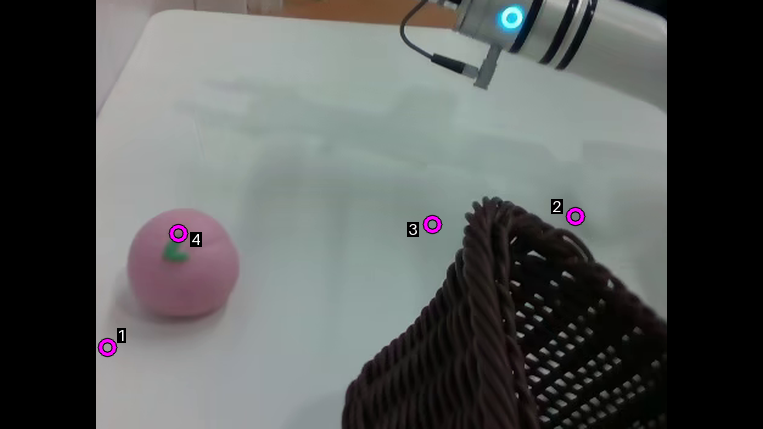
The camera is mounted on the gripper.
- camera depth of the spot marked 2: 61.4 centimeters.
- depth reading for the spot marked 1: 45.2 centimeters.
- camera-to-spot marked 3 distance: 58.0 centimeters.
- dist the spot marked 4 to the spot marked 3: 21.2 centimeters.
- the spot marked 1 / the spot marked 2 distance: 37.3 centimeters.
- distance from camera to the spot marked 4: 44.6 centimeters.
